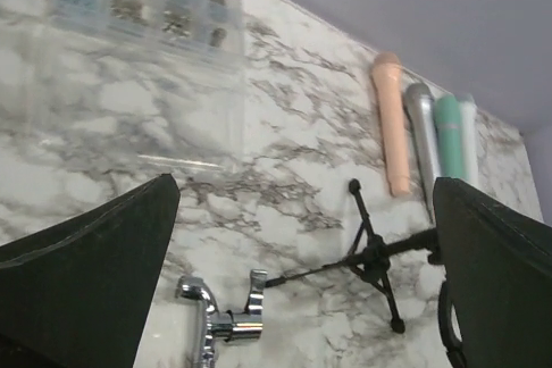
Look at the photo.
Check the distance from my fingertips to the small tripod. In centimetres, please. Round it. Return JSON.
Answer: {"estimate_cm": 36}
